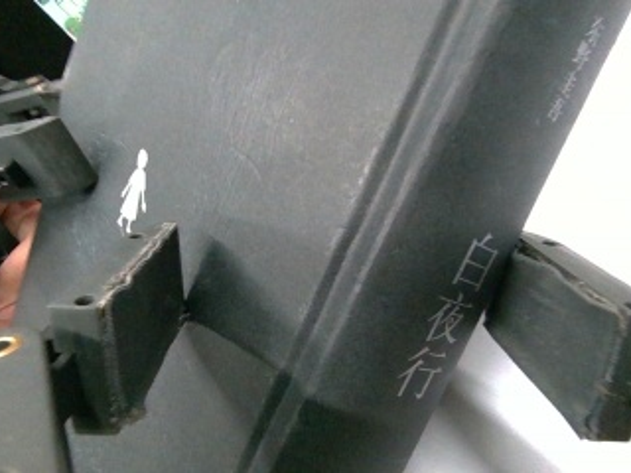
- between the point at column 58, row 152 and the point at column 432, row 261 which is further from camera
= point at column 58, row 152
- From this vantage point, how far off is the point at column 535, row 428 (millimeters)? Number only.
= 122
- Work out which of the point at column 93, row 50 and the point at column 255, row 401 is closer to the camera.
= point at column 255, row 401
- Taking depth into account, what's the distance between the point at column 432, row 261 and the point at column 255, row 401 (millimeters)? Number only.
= 39
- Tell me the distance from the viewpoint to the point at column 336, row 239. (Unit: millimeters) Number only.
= 68
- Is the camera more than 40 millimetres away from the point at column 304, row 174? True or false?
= true
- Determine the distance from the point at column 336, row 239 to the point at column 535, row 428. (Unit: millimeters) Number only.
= 96
